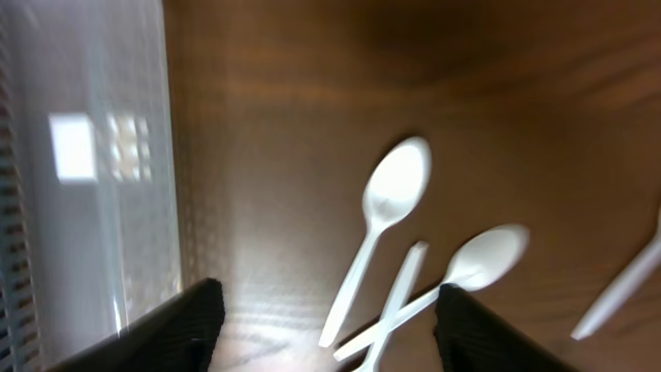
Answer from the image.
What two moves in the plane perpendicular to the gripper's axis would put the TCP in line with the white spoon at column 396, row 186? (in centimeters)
The gripper should go 5.0 cm to the right and 3.4 cm down.

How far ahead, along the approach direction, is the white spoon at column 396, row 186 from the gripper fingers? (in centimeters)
Roughly 15.5 cm.

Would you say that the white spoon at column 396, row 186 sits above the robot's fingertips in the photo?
Yes.

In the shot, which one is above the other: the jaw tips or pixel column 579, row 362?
The jaw tips appear above pixel column 579, row 362 in the shot.

